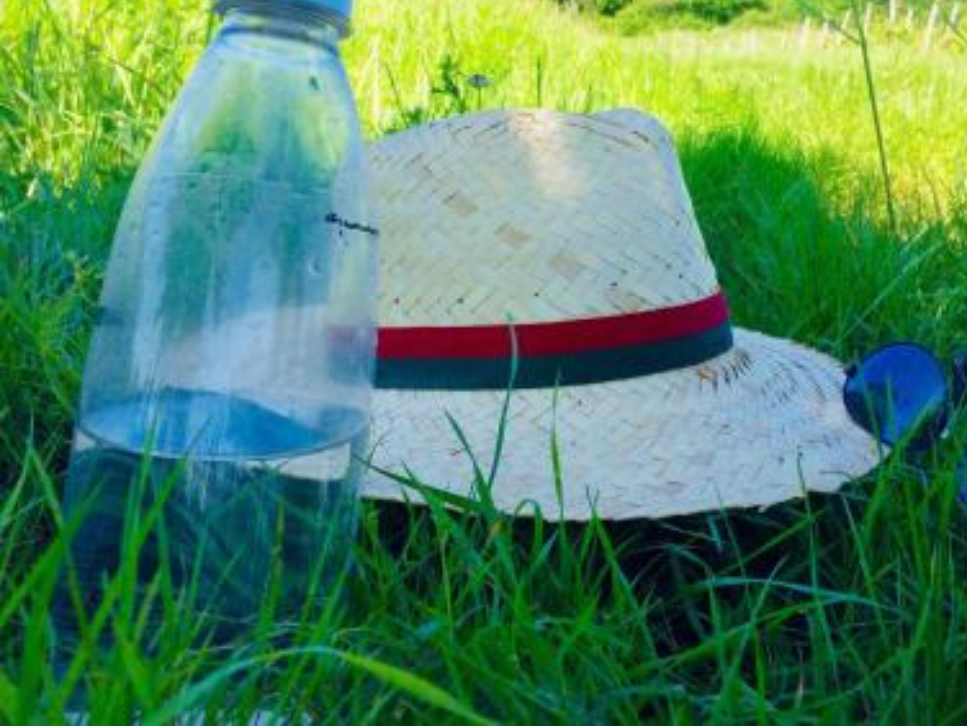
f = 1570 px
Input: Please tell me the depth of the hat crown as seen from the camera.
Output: It's 0.610 m away.
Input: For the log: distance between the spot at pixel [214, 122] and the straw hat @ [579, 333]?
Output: approx 0.154 m
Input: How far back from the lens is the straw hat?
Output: Maybe 0.590 m.
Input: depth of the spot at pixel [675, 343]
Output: Maybe 0.610 m.
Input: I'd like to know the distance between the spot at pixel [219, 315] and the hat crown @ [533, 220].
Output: ~0.123 m
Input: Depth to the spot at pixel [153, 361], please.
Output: Approximately 0.567 m.
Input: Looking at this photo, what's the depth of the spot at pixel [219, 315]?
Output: Roughly 0.575 m from the viewpoint.
